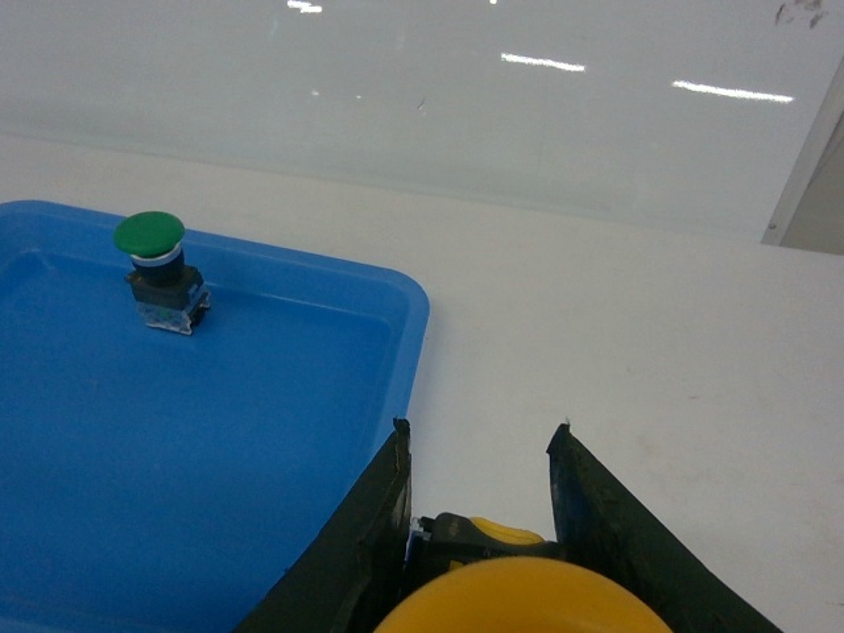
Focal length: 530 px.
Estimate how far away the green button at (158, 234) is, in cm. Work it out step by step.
Real size ≈ 3.8 cm
Edges: (114, 234), (183, 234)
Apparent size = 183 - 114 = 69 px
Distance = focal length * real size / apparent size = 530 * 3.8 / 69 = 29.2 cm
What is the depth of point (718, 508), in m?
0.31
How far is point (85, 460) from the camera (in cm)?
28.1
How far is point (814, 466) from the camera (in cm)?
34.2
